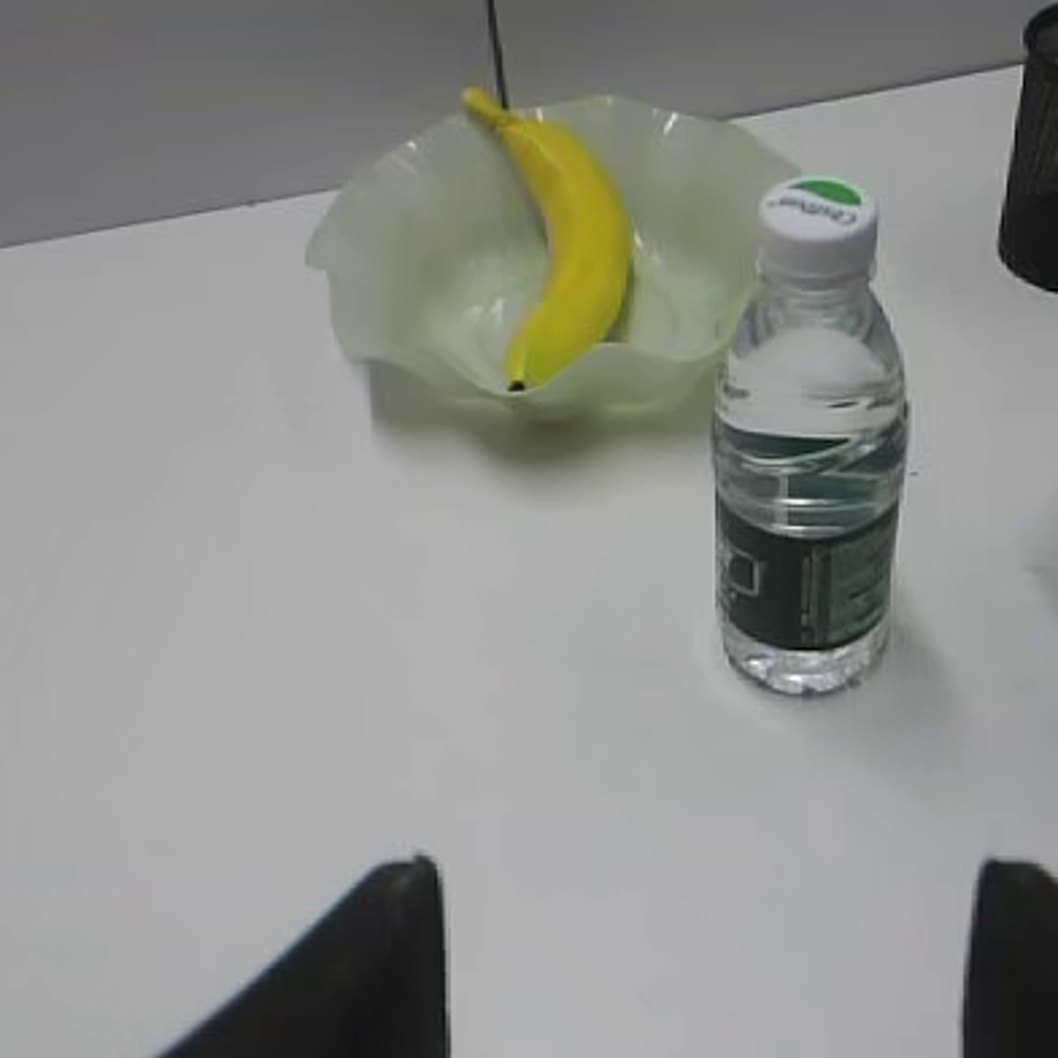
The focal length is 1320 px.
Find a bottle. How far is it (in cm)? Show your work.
Pixel: (813, 390)
Endpoints: (713, 435), (905, 435)
Size in the image = 905 − 713 = 192 px
Actual size ≈ 5.5 cm
Distance from the camera = focal length × actual size / size in the image = 1320 × 5.5 / 192 = 37.8 cm
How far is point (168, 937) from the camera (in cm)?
39.9
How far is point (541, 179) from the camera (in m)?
0.613
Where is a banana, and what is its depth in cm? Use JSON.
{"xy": [578, 203], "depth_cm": 59.9}
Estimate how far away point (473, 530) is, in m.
0.515
